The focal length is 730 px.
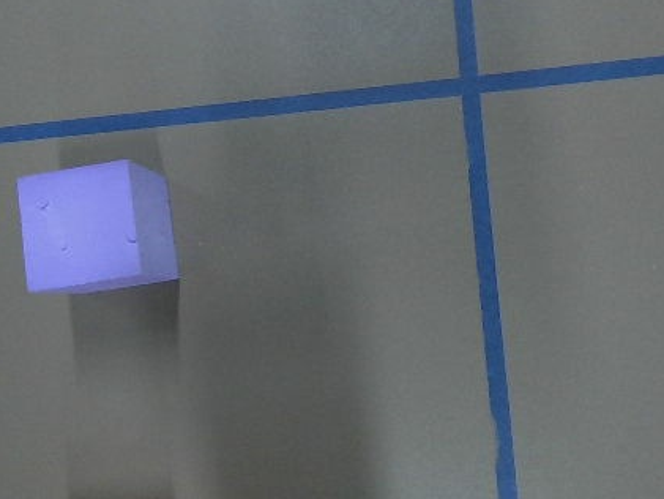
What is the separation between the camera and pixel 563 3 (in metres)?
0.408

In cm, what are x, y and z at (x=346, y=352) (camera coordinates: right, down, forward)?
(0.8, 5.8, 40.8)

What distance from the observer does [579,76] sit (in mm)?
405

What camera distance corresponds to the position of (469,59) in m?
0.411

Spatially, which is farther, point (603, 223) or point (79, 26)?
point (79, 26)

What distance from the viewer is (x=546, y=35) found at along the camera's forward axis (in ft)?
1.338

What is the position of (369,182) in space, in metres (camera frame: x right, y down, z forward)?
(0.021, -0.038, 0.413)

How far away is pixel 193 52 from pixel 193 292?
0.142m

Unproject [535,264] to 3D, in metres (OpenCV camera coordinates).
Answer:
(0.110, 0.008, 0.401)

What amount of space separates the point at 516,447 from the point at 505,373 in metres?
0.039

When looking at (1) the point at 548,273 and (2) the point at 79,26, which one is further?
(2) the point at 79,26

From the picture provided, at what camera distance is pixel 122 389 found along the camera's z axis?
419 millimetres

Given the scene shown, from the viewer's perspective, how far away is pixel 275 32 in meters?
0.423

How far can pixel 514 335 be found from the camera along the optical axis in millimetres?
400

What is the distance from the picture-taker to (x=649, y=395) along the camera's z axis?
15.42 inches

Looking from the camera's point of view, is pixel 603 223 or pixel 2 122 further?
pixel 2 122

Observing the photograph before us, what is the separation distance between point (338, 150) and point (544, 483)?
0.212m

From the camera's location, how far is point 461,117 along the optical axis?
16.13 inches

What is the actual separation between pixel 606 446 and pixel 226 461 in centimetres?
20.5

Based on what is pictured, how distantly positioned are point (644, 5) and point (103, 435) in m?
0.388

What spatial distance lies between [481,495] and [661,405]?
105 mm
